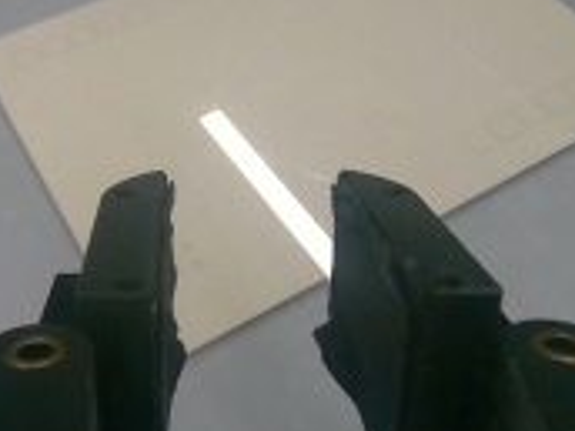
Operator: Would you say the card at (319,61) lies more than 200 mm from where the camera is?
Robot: Yes.
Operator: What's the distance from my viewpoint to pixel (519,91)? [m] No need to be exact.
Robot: 0.24 m.
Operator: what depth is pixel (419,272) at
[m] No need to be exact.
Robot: 0.08 m.
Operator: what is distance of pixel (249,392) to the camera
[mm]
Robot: 176 mm.
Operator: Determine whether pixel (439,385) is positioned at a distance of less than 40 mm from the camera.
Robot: No.
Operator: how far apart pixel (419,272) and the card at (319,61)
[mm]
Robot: 169 mm.
